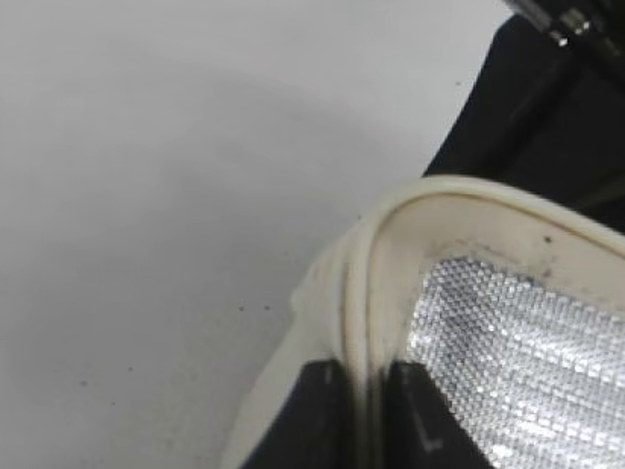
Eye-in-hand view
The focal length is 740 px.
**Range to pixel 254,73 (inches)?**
Approximately 11.3 in

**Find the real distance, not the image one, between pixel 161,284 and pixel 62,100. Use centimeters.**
Approximately 7.7 cm

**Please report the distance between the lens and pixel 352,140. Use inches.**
Approximately 11.2 in

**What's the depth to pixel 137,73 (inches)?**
Approximately 11.0 in

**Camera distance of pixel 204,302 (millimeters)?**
Approximately 255 mm

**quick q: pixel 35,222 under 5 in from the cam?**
No

